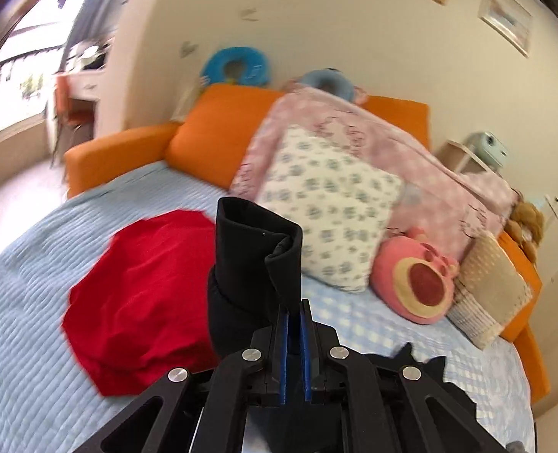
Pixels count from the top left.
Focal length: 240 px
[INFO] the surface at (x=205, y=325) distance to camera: 325 mm
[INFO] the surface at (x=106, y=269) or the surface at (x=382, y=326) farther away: the surface at (x=382, y=326)
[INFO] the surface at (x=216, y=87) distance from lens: 843 mm
